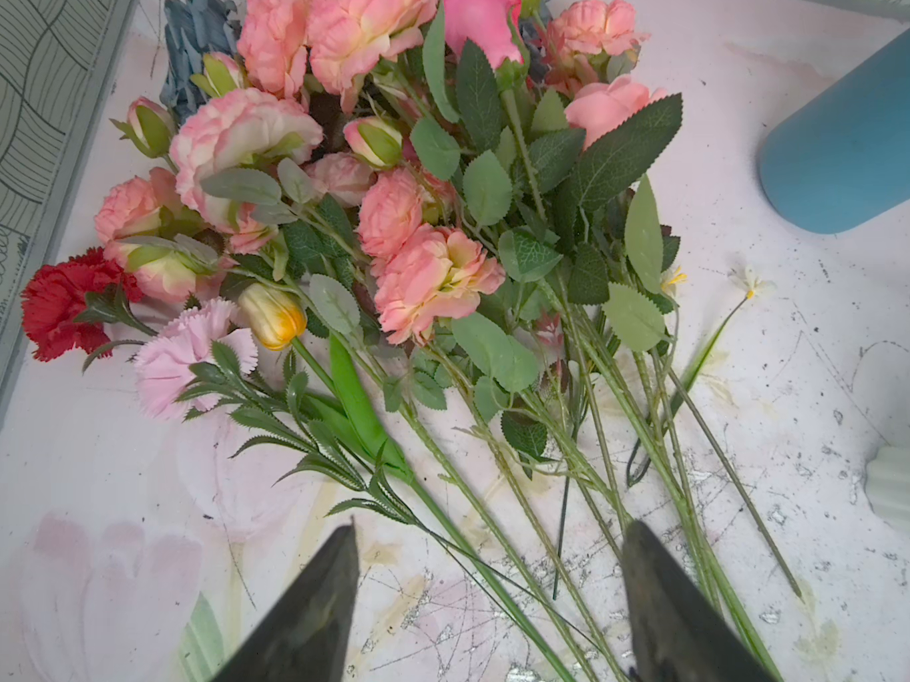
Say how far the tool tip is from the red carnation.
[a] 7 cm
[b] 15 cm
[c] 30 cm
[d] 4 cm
[c] 30 cm
